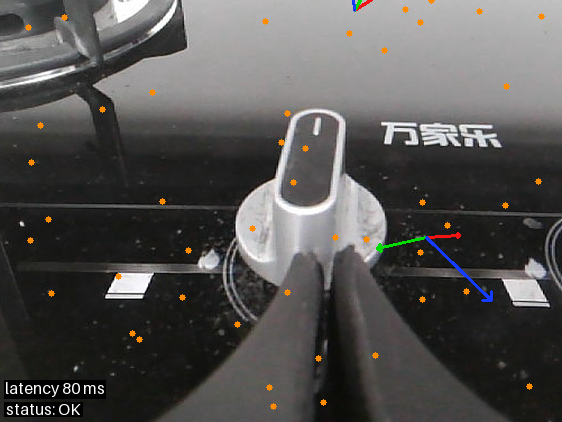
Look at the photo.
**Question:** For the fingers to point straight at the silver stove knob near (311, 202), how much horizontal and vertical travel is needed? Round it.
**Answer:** left by 0.00 m, up by 0.01 m

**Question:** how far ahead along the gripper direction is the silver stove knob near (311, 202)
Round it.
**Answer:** 0.02 m

